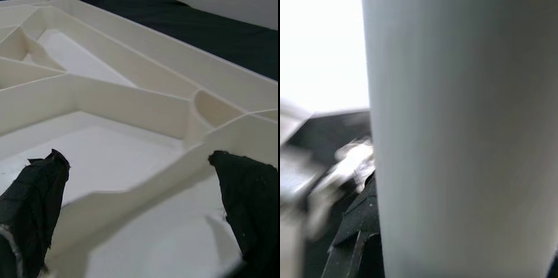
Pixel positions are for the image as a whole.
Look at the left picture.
<question>What depth does the camera see the ribs at 131,104 at? A rough figure will do.</question>
<answer>19cm.</answer>
<question>How far is the spot at pixel 155,41 from where the picture was taken? A rough figure will do.</question>
<answer>28cm.</answer>
<question>Distance of the spot at pixel 81,45 from the lens? A rough figure will do.</question>
<answer>32cm.</answer>
